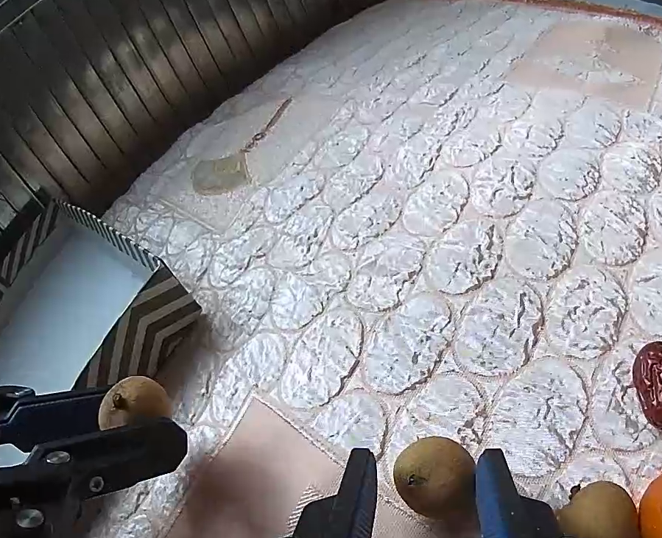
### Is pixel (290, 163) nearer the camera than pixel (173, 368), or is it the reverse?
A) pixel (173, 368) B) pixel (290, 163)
A

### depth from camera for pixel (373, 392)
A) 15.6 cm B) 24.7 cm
A

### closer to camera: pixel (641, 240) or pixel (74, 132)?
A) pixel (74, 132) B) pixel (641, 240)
B

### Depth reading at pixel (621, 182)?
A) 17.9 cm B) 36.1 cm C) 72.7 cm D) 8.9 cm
A

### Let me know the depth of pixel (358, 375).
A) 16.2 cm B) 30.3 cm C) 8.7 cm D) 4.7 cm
A

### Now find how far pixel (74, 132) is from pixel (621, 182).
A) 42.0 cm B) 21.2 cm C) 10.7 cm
A

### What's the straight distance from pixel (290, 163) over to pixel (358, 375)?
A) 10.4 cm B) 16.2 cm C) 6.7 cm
B

